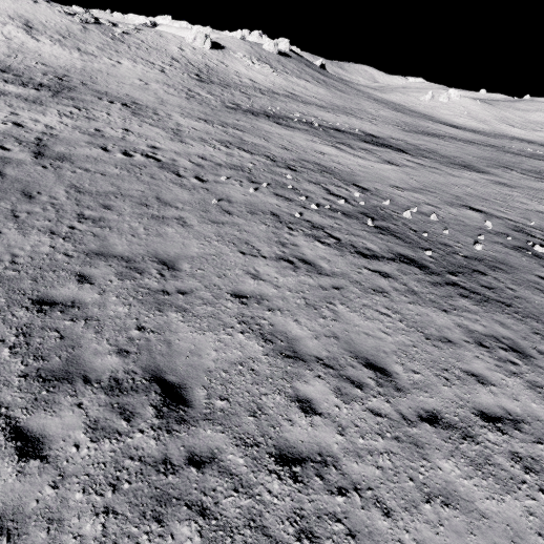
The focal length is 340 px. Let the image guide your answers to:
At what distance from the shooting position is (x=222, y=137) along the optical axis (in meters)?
21.9

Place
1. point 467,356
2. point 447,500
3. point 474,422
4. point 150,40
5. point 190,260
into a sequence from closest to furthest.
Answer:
point 447,500, point 474,422, point 467,356, point 190,260, point 150,40

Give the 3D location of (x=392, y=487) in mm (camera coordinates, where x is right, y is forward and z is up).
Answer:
(1813, 4942, -3247)

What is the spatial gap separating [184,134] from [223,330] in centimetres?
1696

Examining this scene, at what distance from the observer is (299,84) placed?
2229 inches

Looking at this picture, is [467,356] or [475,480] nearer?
[475,480]

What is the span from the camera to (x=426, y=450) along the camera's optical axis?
5.55 metres

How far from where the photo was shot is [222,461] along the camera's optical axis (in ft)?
16.0

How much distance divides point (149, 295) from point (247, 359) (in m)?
2.88

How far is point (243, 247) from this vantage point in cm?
1046

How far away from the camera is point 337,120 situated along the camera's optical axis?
39546mm

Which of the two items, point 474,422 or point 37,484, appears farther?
point 474,422

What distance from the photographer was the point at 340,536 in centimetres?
431

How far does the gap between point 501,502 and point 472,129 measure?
261ft

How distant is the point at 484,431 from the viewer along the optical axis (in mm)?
6031

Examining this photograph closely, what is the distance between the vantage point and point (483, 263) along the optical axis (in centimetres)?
1247

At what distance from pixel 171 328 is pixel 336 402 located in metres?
3.63

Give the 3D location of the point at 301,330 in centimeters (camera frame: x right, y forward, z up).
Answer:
(69, 762, -133)

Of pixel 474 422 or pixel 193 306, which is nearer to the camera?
pixel 474 422

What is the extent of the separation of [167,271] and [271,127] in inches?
898

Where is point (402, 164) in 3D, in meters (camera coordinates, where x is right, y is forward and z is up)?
(9.94, 25.35, 8.15)

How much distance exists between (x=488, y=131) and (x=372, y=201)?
71.9m

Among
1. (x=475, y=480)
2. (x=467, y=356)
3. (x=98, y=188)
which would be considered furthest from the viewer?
(x=98, y=188)
